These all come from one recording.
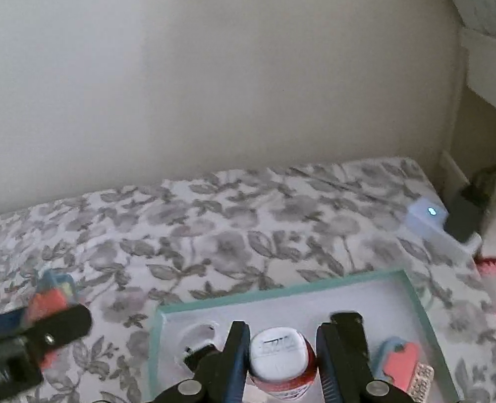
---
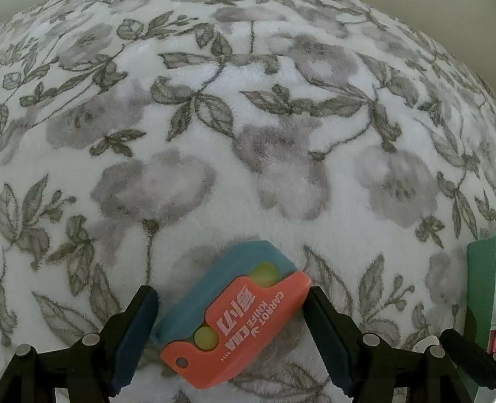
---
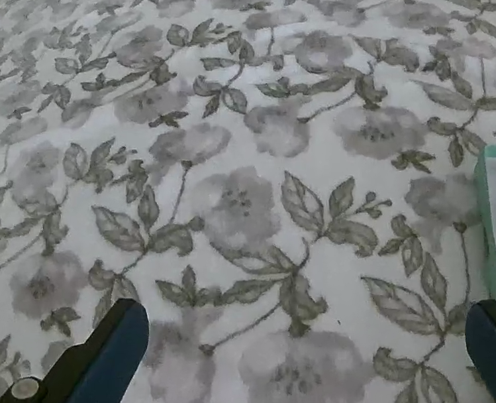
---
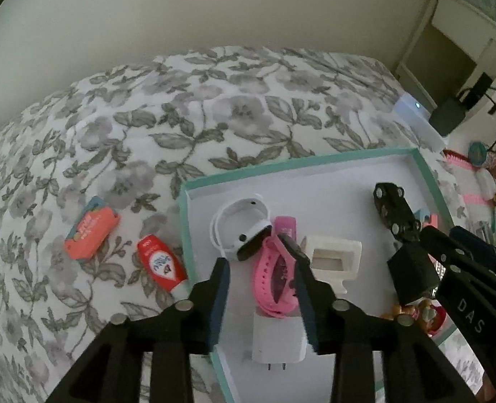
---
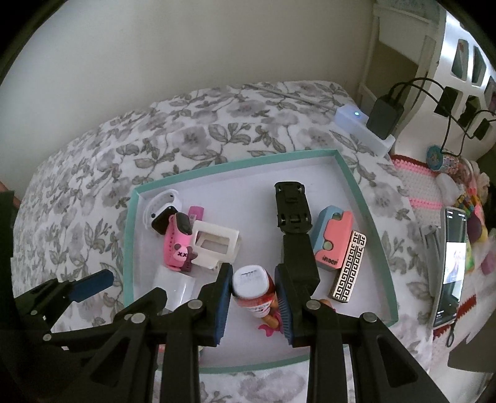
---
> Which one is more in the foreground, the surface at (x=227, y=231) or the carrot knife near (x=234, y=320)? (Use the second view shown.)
The carrot knife near (x=234, y=320).
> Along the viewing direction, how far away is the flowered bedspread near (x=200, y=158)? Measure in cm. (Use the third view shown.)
Roughly 32.7 cm.
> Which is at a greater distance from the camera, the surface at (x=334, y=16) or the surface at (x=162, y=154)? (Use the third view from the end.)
The surface at (x=334, y=16).
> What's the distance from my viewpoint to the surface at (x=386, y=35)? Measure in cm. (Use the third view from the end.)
Roughly 37.4 cm.
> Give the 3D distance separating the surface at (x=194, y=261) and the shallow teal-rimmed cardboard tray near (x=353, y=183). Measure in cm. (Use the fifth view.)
Roughly 20.4 cm.
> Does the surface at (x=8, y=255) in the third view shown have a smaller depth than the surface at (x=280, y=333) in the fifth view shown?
No.
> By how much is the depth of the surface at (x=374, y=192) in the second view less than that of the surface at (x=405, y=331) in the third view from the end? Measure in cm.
8.8 cm.
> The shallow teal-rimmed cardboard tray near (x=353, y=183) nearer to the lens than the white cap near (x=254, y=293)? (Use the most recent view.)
No.
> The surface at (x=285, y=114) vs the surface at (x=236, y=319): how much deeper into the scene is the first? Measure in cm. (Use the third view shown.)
Roughly 8.5 cm.
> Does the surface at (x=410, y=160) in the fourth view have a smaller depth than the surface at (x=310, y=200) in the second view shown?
No.
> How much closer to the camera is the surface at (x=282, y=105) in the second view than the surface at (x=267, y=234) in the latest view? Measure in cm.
6.5 cm.
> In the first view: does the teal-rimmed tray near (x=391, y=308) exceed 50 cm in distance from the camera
No.
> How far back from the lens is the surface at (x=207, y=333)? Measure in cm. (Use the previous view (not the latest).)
Roughly 6.9 cm.
